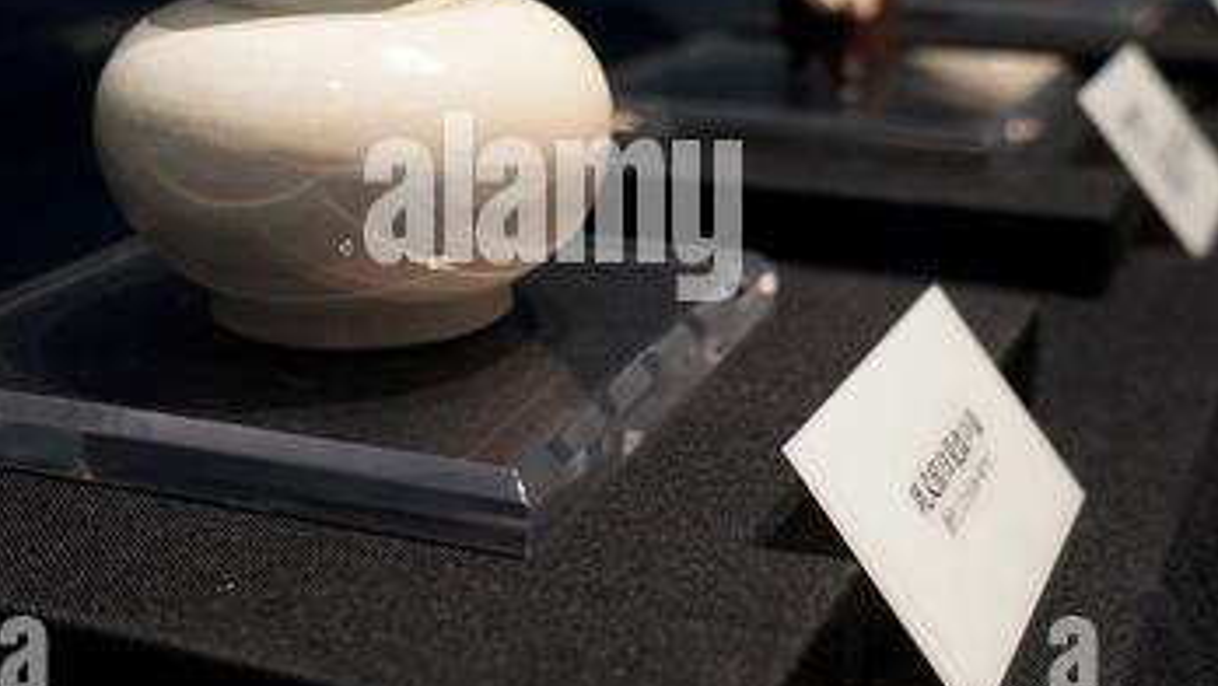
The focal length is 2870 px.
Question: So how far away from us is the white porcelain vase near (334, 89) in this picture? Use a full sentence.
Answer: The z-distance from the camera to the white porcelain vase near (334, 89) is 0.867 meters.

Question: Could you estimate how far the vase foot near (362, 320) is from the camera? Use a full sentence.
Answer: From the viewpoint of this photo, the vase foot near (362, 320) is 0.932 meters away.

Question: Please estimate the real-world length of the vase foot near (362, 320), taking its longest visible dimension. Use a full sentence.
Answer: Measured end to end, the vase foot near (362, 320) is approximately 0.096 meters.

Question: Quick check: how far is the clear acrylic display stand near (295, 411) from the white label card near (943, 495)? Use a full sentence.
Answer: The distance of the clear acrylic display stand near (295, 411) from the white label card near (943, 495) is about 0.204 meters.

